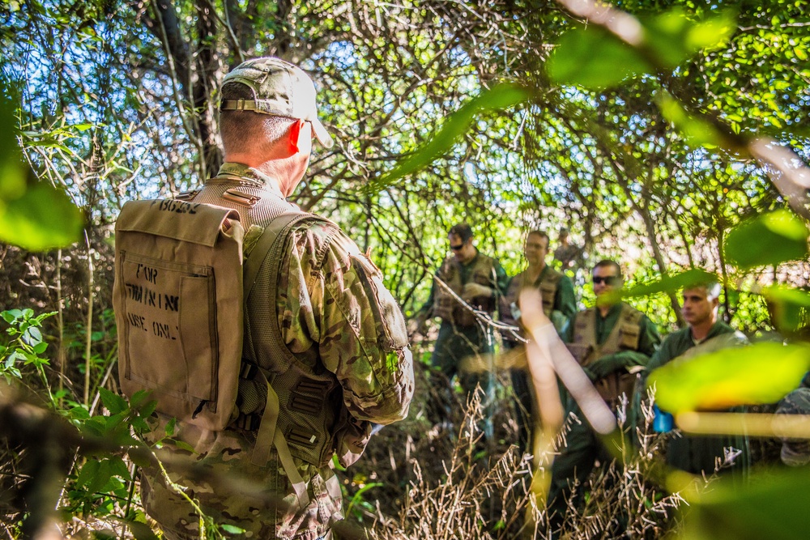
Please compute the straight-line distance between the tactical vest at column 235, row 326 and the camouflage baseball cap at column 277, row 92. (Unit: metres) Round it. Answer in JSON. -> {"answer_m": 0.5}
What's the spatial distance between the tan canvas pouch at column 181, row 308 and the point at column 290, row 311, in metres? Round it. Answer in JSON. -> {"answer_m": 0.2}
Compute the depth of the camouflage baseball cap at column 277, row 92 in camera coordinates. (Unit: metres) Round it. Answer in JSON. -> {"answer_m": 1.8}
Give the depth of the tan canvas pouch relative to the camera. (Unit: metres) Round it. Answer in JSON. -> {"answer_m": 1.7}
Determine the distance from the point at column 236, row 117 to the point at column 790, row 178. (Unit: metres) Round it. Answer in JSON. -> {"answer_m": 1.2}
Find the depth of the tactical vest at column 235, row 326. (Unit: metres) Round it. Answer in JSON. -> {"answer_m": 1.6}
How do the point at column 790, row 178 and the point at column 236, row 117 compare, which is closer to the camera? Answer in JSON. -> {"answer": "point at column 790, row 178"}
